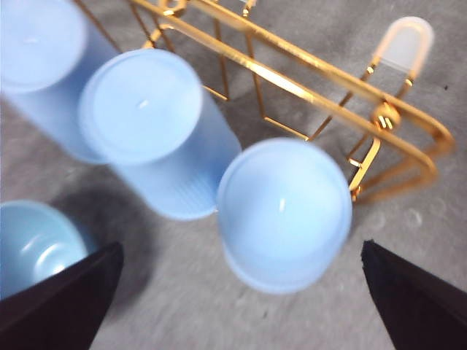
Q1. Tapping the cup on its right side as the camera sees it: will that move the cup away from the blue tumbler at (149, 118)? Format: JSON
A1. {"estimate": "no"}

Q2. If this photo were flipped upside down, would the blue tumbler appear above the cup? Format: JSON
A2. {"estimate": "no"}

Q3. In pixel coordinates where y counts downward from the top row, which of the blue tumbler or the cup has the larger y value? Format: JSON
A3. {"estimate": "the cup"}

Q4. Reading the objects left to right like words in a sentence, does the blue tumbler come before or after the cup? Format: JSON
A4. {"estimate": "before"}

